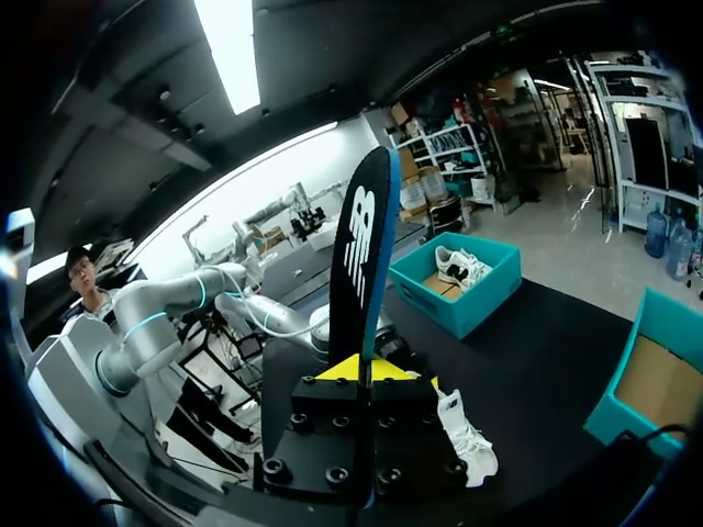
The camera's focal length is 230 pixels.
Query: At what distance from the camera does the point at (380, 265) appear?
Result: 10 centimeters
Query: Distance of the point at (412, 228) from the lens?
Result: 159 centimeters
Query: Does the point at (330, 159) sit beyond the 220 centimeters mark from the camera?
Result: yep
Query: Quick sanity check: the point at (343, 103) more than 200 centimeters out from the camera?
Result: yep
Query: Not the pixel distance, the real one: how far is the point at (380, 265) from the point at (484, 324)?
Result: 61 centimeters
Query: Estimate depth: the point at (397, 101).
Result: 404 centimeters
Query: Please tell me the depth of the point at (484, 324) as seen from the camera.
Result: 58 centimeters
